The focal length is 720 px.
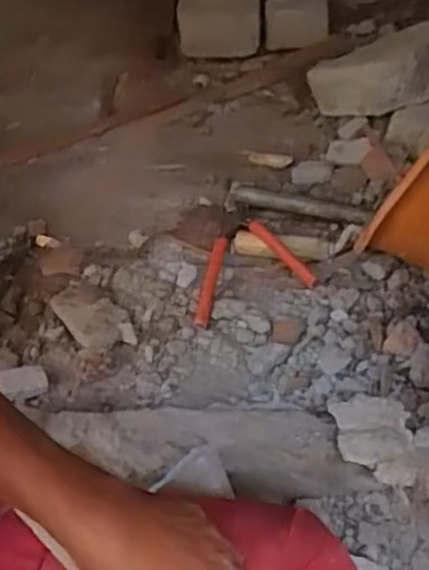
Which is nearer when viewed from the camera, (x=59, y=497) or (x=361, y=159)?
(x=59, y=497)

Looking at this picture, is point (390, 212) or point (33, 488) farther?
point (390, 212)

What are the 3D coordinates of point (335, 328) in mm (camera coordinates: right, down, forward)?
(141, 52, 852)

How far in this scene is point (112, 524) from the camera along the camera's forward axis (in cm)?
37.5

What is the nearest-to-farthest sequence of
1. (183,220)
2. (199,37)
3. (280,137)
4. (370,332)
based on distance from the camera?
1. (370,332)
2. (183,220)
3. (280,137)
4. (199,37)

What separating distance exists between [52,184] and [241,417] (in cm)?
59.0

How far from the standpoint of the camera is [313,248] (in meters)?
0.954

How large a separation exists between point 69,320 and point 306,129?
52.3cm

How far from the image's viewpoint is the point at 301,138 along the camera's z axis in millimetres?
1179

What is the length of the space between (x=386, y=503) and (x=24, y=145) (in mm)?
816

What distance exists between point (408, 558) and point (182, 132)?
762 millimetres

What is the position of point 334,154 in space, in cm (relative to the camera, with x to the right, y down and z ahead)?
(17.6, -19.1, 109.6)

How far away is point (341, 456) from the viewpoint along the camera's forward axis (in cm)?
69.0

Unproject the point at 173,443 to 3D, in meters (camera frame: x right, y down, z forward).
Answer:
(-0.042, 0.160, 0.715)

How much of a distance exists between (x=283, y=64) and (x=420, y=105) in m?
0.302

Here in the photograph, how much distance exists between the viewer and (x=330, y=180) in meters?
1.059

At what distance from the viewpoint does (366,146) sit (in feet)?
3.538

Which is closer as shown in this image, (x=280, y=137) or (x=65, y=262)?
(x=65, y=262)

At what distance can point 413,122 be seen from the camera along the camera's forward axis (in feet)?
3.546

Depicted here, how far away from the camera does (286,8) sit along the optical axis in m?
1.310

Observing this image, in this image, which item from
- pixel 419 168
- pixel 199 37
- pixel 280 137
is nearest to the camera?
pixel 419 168

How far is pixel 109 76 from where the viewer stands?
1.370 metres

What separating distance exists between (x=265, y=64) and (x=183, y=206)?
361 millimetres
